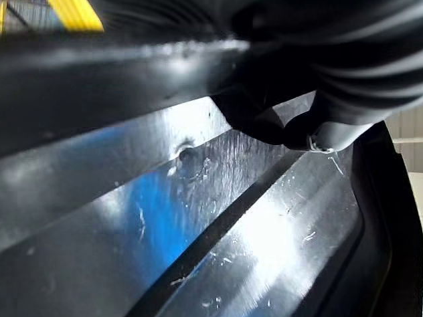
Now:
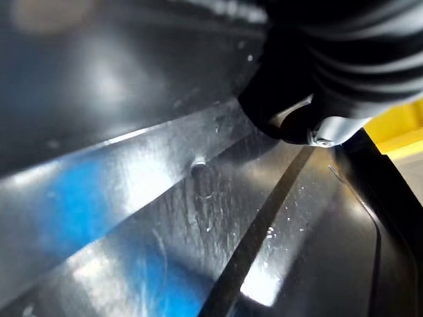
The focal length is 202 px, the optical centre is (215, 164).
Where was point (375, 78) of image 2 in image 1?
on the gripper
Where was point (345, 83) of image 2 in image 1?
on the gripper
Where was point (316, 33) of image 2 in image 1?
on the gripper
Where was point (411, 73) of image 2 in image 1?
on the gripper
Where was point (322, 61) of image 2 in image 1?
on the gripper
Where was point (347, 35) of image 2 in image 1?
on the gripper
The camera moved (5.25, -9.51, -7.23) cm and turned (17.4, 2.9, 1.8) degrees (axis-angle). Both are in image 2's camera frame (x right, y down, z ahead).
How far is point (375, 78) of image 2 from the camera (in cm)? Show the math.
Same point in image 1: it moves with the camera, so can't triangulate
Depth by eye ≈ 5.0 cm
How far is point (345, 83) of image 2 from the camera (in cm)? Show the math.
Same point in image 1: it moves with the camera, so can't triangulate
Depth by eye ≈ 6.4 cm
